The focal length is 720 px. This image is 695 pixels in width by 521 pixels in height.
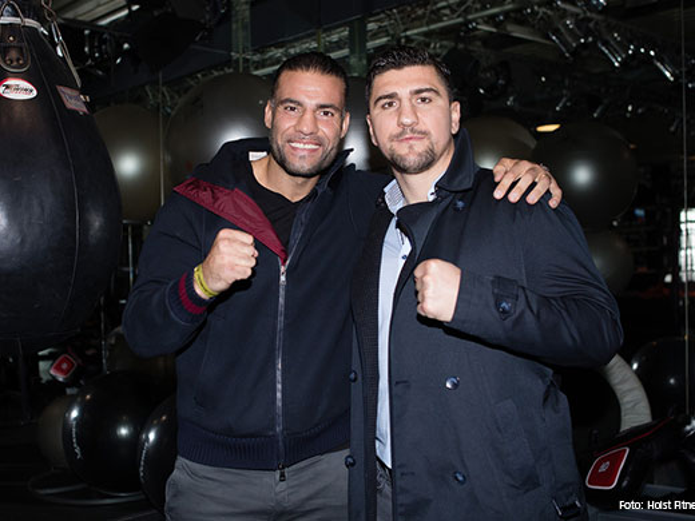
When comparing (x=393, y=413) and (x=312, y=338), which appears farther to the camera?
(x=312, y=338)

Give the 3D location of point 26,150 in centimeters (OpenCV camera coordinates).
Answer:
(-57, -20, 124)

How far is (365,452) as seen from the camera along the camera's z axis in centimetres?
148

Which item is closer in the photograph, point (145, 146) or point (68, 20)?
point (145, 146)

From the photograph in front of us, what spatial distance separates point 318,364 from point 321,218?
351mm

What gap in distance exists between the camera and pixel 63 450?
11.8 feet

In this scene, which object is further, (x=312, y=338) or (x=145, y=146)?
(x=145, y=146)

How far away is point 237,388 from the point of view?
5.41 ft

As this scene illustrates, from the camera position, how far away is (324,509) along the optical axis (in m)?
1.70

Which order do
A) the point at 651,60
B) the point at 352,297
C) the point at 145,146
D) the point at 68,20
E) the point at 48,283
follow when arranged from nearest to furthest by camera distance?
the point at 48,283 < the point at 352,297 < the point at 145,146 < the point at 68,20 < the point at 651,60

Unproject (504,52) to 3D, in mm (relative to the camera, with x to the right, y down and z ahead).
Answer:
(1763, -2342, 8263)

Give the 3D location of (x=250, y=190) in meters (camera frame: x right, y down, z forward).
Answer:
(-0.25, -0.18, 1.81)

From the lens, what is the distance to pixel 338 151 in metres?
1.82

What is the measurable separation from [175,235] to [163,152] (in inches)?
65.9

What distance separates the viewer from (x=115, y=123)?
3674 mm

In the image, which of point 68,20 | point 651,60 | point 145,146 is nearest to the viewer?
point 145,146

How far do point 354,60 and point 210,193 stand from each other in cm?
290

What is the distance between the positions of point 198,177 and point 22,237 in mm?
634

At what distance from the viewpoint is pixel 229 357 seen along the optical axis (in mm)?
1661

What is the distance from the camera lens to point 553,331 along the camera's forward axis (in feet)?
4.01

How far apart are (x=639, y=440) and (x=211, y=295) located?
1826 millimetres

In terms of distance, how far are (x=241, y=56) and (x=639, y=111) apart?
6.79m

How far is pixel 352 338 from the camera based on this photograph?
1.69 meters
